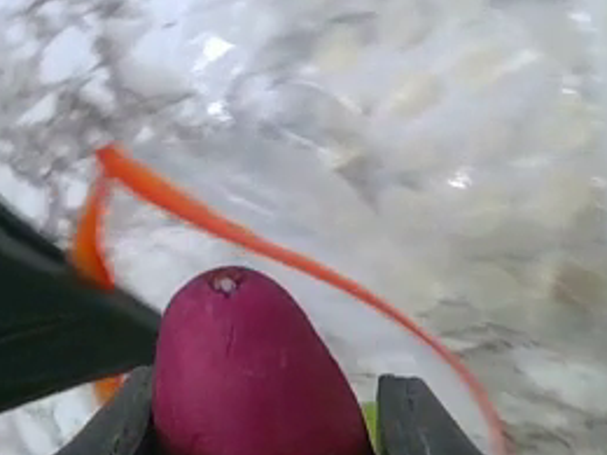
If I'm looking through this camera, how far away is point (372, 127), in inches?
Around 19.9 inches.
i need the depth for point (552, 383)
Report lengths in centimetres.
Around 43.4 centimetres.
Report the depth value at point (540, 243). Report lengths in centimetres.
Around 44.6 centimetres.
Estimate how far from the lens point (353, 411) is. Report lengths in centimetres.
Around 12.2 centimetres.
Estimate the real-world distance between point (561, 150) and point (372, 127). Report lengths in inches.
Around 4.2 inches.
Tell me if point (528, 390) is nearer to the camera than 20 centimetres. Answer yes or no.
No.
